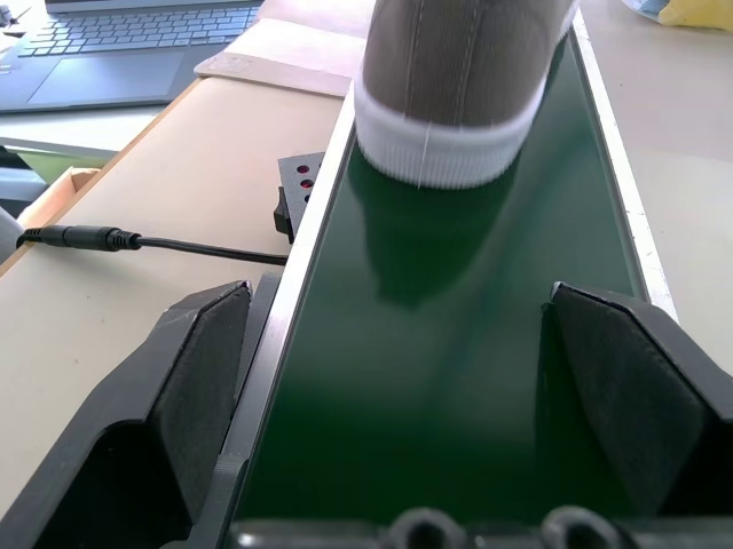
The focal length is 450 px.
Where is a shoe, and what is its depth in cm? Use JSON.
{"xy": [449, 85], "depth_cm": 10.8}
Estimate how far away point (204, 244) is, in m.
0.21
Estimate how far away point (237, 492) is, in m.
0.08
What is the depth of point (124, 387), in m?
0.06
